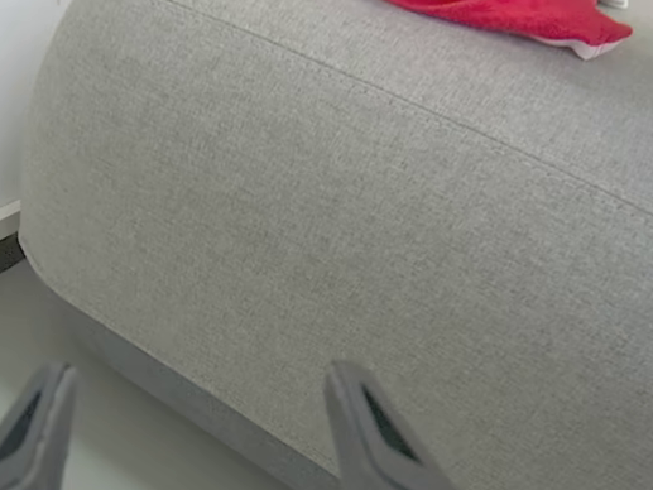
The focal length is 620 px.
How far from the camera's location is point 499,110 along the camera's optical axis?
1.112ft

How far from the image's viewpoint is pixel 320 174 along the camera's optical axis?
1.109 feet

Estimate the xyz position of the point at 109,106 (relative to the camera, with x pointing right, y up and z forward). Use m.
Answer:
(-0.131, 0.085, 0.369)

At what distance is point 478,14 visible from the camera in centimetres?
37.1

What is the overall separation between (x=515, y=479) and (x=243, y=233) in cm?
20.1

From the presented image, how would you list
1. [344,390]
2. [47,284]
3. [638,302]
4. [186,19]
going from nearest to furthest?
1. [344,390]
2. [638,302]
3. [186,19]
4. [47,284]

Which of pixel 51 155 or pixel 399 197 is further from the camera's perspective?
pixel 51 155

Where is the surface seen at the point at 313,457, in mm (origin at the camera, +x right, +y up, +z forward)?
(-7, -141, 404)

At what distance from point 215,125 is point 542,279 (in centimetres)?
18.4

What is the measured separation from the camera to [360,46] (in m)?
0.353

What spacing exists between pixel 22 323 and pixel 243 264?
0.307 metres

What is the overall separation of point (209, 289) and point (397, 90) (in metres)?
0.153

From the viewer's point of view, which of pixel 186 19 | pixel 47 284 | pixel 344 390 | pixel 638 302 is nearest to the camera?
pixel 344 390

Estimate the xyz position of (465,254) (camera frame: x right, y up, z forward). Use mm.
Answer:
(66, -6, 324)

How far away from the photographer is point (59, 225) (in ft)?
1.354

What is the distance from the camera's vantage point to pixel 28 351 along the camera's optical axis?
1.704 feet

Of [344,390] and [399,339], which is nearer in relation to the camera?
[344,390]

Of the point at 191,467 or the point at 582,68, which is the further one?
the point at 191,467

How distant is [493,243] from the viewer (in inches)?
12.67

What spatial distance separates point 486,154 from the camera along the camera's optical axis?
1.078 feet

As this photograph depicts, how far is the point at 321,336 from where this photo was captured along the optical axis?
36.1 centimetres

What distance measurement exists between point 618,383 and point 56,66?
36.4cm

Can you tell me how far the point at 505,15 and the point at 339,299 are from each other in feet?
0.569
